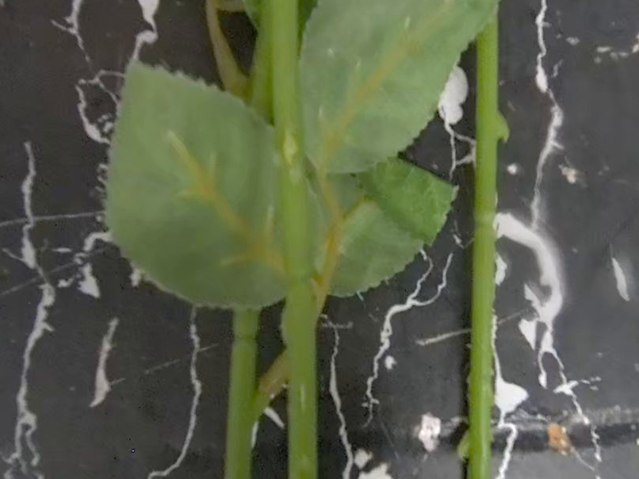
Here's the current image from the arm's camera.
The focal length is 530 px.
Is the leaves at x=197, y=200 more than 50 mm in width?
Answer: nope
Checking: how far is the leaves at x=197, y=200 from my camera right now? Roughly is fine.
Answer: around 92 mm
